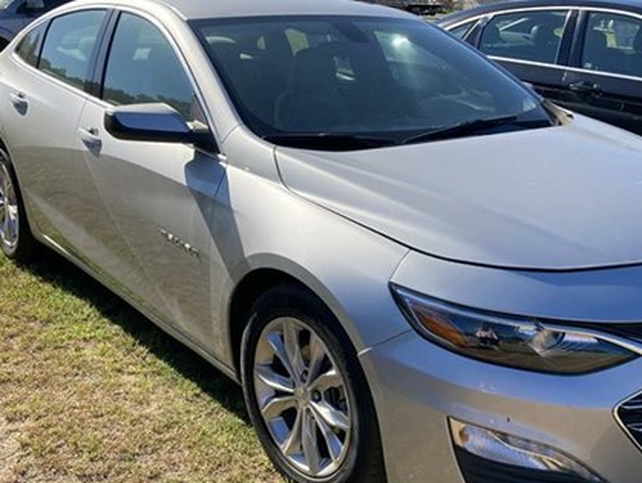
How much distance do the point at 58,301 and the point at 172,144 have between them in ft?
5.58

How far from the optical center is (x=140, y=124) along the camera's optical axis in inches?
115

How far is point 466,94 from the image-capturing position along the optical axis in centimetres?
345

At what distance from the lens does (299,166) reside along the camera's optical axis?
2645 millimetres

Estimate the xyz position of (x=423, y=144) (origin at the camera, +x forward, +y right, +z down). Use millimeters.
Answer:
(2899, 380, -357)

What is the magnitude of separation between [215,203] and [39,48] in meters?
2.29

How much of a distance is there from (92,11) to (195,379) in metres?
1.91

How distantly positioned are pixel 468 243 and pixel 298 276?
0.55 m

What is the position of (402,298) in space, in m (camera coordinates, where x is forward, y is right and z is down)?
(2.15, 0.22, 0.16)

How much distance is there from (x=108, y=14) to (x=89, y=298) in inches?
60.2

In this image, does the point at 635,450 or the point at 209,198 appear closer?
the point at 635,450

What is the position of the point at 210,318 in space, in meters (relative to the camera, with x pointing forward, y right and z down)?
(2.97, -0.41, 0.29)

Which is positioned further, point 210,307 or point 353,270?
point 210,307

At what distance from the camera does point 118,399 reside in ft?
11.2

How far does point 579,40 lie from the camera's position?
5686 millimetres

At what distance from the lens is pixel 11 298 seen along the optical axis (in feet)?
14.6

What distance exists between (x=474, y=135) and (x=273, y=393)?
1.26 meters

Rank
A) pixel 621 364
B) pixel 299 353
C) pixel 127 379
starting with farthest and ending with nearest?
pixel 127 379, pixel 299 353, pixel 621 364

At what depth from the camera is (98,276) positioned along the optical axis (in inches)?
153

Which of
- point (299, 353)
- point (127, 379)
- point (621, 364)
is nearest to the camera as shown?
point (621, 364)

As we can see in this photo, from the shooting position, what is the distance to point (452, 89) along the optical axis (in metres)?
3.46

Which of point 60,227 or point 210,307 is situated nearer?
point 210,307

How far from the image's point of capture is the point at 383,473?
234 cm
